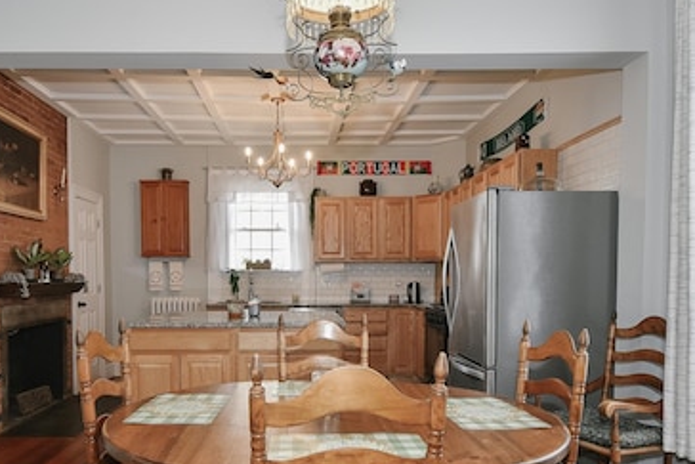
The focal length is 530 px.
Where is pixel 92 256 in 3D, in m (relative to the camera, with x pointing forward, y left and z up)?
(6.04, 3.04, -0.31)

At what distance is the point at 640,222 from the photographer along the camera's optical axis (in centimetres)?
313

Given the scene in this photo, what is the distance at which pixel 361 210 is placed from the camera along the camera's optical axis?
6.76 metres

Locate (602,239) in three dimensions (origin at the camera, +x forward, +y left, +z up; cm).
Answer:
(335, -154, -7)

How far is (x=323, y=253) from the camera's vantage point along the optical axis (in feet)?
22.0

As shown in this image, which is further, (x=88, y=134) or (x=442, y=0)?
(x=88, y=134)

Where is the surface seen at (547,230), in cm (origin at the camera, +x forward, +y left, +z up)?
(334, -120, -1)

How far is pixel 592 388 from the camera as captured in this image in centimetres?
298

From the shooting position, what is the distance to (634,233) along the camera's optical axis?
10.4 feet

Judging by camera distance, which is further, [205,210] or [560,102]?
[205,210]

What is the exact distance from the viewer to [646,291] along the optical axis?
10.0ft

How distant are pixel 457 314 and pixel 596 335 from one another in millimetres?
920

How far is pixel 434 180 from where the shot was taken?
23.3 ft

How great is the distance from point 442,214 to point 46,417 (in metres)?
4.76

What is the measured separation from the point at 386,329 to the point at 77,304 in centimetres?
354

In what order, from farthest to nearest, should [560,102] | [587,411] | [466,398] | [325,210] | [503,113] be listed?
[325,210], [503,113], [560,102], [587,411], [466,398]

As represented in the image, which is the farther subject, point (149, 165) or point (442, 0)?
point (149, 165)

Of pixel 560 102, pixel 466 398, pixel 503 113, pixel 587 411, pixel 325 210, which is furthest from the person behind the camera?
pixel 325 210

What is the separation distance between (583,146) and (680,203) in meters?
1.46

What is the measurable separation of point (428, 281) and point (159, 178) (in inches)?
149

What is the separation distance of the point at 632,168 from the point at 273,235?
4.58m

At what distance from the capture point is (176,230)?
21.9 ft

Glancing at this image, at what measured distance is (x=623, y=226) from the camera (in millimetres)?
3275
